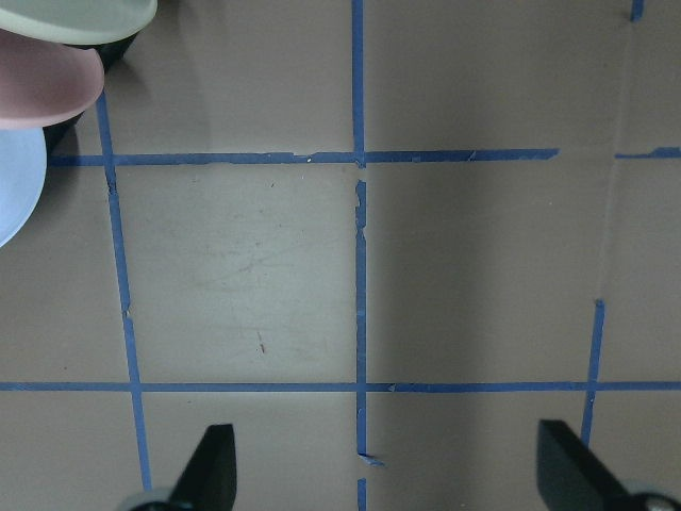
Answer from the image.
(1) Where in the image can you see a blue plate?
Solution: (16, 186)
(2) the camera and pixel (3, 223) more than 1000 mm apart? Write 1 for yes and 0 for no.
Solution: 0
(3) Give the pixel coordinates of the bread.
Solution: I can't find the bread in this picture.
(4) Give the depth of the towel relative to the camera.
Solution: No towel in view, so I can't say.
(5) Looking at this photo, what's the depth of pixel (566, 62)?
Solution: That's 440 mm.
